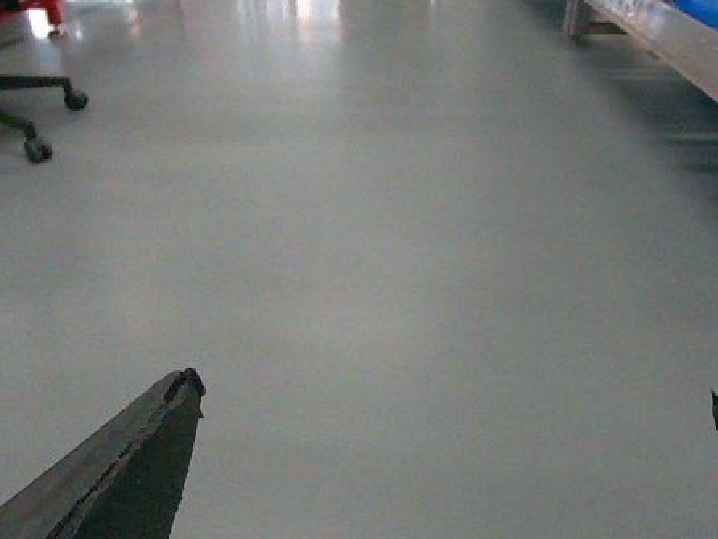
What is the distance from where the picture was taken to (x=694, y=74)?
1183 millimetres

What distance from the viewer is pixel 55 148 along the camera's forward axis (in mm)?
1676

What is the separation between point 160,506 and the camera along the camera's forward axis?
3.56 inches

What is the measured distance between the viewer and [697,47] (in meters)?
1.168

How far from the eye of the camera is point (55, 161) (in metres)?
1.606

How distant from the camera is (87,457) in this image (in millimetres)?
81
